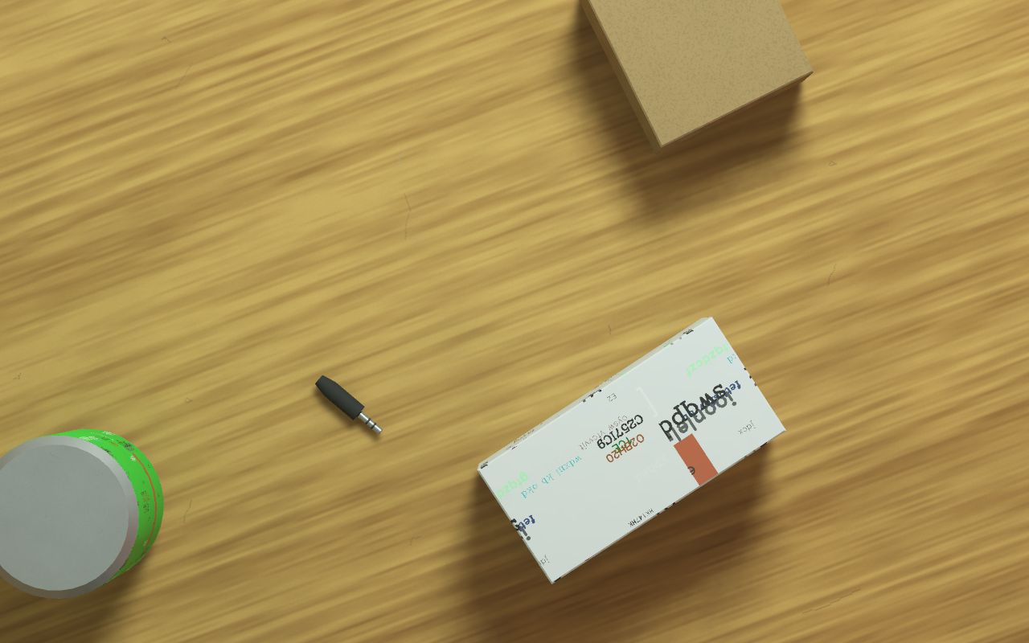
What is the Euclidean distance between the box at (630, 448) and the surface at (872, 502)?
about 0.15 metres
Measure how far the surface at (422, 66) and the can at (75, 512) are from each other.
about 0.28 metres
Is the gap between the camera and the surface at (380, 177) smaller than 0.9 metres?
no
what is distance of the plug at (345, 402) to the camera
about 1.52 metres
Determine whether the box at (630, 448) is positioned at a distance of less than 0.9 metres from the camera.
no
